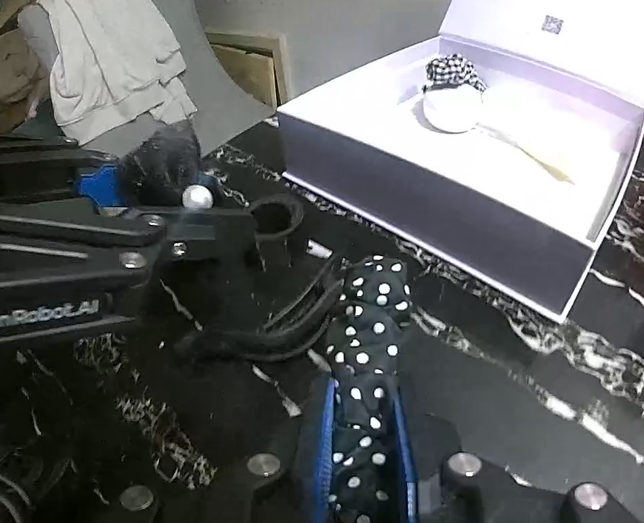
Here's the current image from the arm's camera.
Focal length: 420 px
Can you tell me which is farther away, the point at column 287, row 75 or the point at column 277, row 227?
The point at column 287, row 75.

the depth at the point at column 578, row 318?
20.3 centimetres.

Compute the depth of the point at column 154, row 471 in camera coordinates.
17.4 centimetres.

